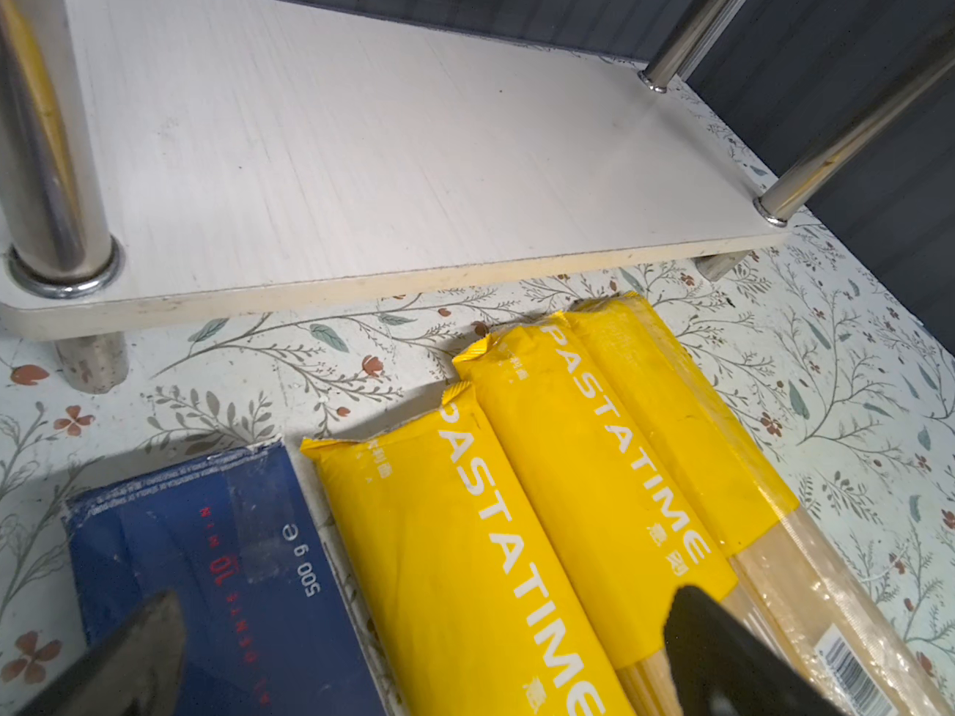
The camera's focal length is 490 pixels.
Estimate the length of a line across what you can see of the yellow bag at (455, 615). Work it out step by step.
True span ≈ 8.0 cm
Opposite edges: (383, 645), (564, 572)
Span in pixels = sqrt((564 - 383)^2 + (645 - 572)^2) = 195 px
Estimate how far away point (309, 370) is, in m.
0.243
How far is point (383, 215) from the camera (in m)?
0.225
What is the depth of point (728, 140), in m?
0.652
